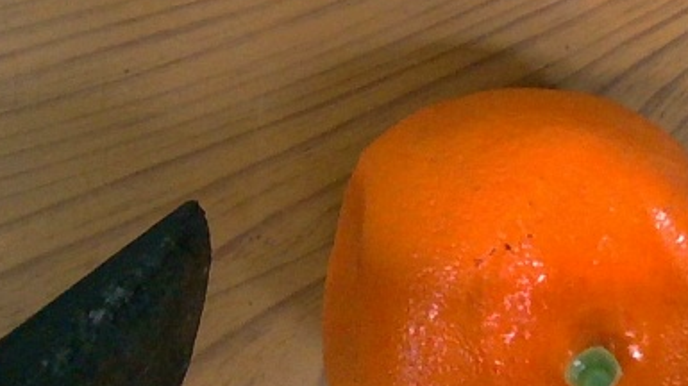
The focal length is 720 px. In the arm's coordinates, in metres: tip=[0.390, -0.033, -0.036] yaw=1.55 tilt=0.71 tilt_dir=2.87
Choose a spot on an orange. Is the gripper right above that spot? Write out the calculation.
Orange: at (536, 306)
Where the gripper would land: (507, 231)
Error right in the image ≈ 0.003 m
Error up in the image ≈ -0.010 m
Image right, in the arm's axes = (cos(yaw), sin(yaw)) = (cos(1.55), sin(1.55)) = (0.021, 1.000)
Image up, in the arm's axes = (-sin(yaw), cos(yaw)) = (-1.000, 0.021)
Move = error right × image right + error up × image up = 0.003 × (0.021, 1.000) + (-0.010) × (-1.000, 0.021) = (0.010, 0.003) m
Target = tip + move = (0.390, -0.033) + (0.010, 0.003) = (0.400, -0.030) m
Length of the move = √(0.010² + 0.003²) = 0.010 m
Lined up (within 0.02 m)? 0.010 < 0.02, so yes
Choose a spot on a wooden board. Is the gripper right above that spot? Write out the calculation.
Wooden board: at (104, 45)
Where the gripper would land: (507, 231)
Error right in the image ≈ -0.066 m
Error up in the image ≈ 0.033 m
Image right, in the arm's axes = (cos(yaw), sin(yaw)) = (cos(1.55), sin(1.55)) = (0.021, 1.000)
Image up, in the arm's axes = (-sin(yaw), cos(yaw)) = (-1.000, 0.021)
Move = error right × image right + error up × image up = -0.066 × (0.021, 1.000) + 0.033 × (-1.000, 0.021) = (-0.034, -0.065) m
Target = tip + move = (0.390, -0.033) + (-0.034, -0.065) = (0.356, -0.098) m
Length of the move = √((-0.034)² + (-0.065)²) = 0.073 m
Lined up (within 0.02 m)? 0.073 ≥ 0.02, so no
